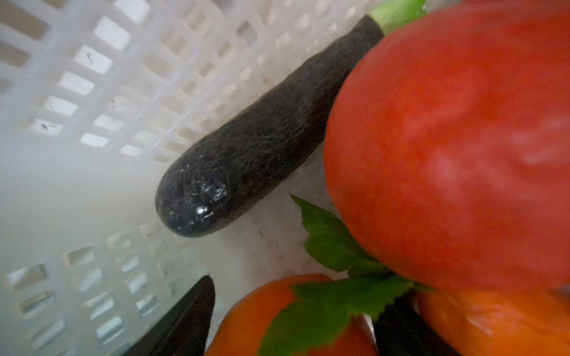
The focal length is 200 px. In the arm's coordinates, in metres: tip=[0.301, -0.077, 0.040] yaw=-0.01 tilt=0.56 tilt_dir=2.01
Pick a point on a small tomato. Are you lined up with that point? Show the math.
Small tomato: pixel (246, 318)
Where the gripper would land: (289, 286)
Error right in the picture: about -0.010 m
Error up in the picture: about 0.000 m
Picture right, in the arm's axes = (cos(yaw), sin(yaw)) = (cos(-0.01), sin(-0.01)) = (1.000, -0.010)
Picture up, in the arm's axes = (-sin(yaw), cos(yaw)) = (0.010, 1.000)
Move = error right * picture right + error up * picture up = -0.010 * (1.000, -0.010) + 0.000 * (0.010, 1.000) = (-0.010, 0.000) m
Target = tip + move = (0.301, -0.077) + (-0.010, 0.000) = (0.291, -0.077) m
Length of the move = sqrt((-0.010)^2 + 0.000^2) = 0.010 m
Lined up (within 0.02 m)? 0.010 < 0.02, so yes
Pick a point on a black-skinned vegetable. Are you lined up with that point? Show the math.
Black-skinned vegetable: pixel (246, 154)
Where the gripper would land: (289, 286)
Error right in the picture: about -0.015 m
Error up in the picture: about 0.058 m
Picture right, in the arm's axes = (cos(yaw), sin(yaw)) = (cos(-0.01), sin(-0.01)) = (1.000, -0.010)
Picture up, in the arm's axes = (-sin(yaw), cos(yaw)) = (0.010, 1.000)
Move = error right * picture right + error up * picture up = -0.015 * (1.000, -0.010) + 0.058 * (0.010, 1.000) = (-0.014, 0.058) m
Target = tip + move = (0.301, -0.077) + (-0.014, 0.058) = (0.287, -0.019) m
Length of the move = sqrt((-0.014)^2 + 0.058^2) = 0.060 m
Lined up (within 0.02 m)? 0.060 >= 0.02, so no
